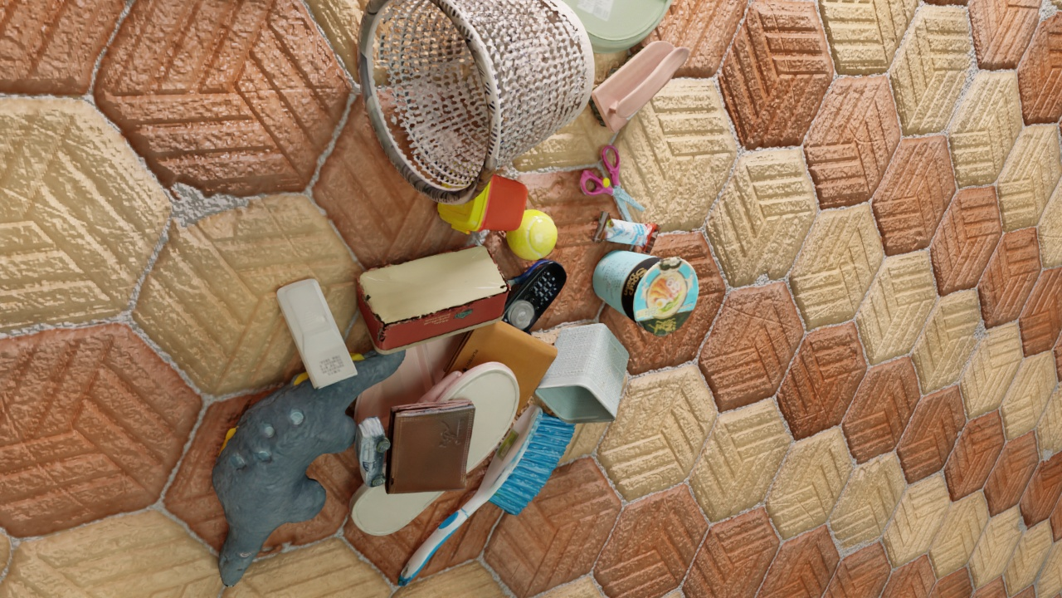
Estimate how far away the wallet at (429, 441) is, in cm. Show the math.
Edge pixels: (429, 402), (429, 492)
Real size parallel to the image plane ≈ 10.6 cm
Apparent size = 492 − 402 = 90 px
Focal length ≈ 760 px
Depth = focal length × real size ÷ apparent size = 760 × 10.6 ÷ 90 = 89.5 cm
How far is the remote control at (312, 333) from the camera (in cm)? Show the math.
Edge pixels: (293, 282), (335, 383)
Real size parallel to the image plane ≈ 12.2 cm
Apparent size = √((335 − 293)² + (383 − 282)²) = 109 px
Depth = focal length × real size ÷ apparent size = 760 × 12.2 ÷ 109 = 85.1 cm
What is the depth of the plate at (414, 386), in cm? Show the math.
Edge pixels: (362, 420), (454, 335)
Real size parallel to the image plane ≈ 16.3 cm
Apparent size = √((454 − 362)² + (420 − 335)²) = 125 px
Depth = focal length × real size ÷ apparent size = 760 × 16.3 ÷ 125 = 99.1 cm
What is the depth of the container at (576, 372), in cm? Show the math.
Edge pixels: (582, 325), (582, 422)
Real size parallel to the image plane ≈ 13.4 cm
Apparent size = 422 − 325 = 97 px
Depth = focal length × real size ÷ apparent size = 760 × 13.4 ÷ 97 = 105.0 cm
